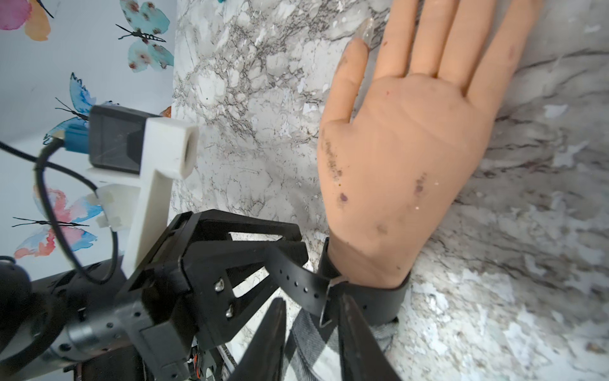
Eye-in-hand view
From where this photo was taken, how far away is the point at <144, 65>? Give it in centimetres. 50.1 cm, roughly.
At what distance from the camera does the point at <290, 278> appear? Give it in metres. Depth: 0.117 m.
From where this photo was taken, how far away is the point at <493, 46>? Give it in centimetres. It's 9.4 cm away.
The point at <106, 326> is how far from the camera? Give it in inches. It's about 4.8 in away.
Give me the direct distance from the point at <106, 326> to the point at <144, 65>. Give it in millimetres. I get 579 mm.
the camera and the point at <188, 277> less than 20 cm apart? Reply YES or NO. YES
